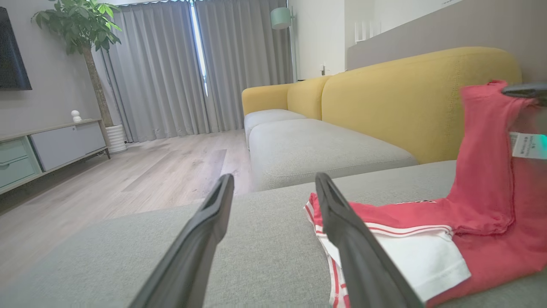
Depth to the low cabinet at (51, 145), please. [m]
1.694m.
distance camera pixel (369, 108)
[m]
1.019m.
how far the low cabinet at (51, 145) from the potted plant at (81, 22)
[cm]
153.1cm.
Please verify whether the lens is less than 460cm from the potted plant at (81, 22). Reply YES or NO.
YES.
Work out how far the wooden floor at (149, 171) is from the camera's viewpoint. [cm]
187.6cm.
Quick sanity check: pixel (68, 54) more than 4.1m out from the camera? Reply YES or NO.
NO.
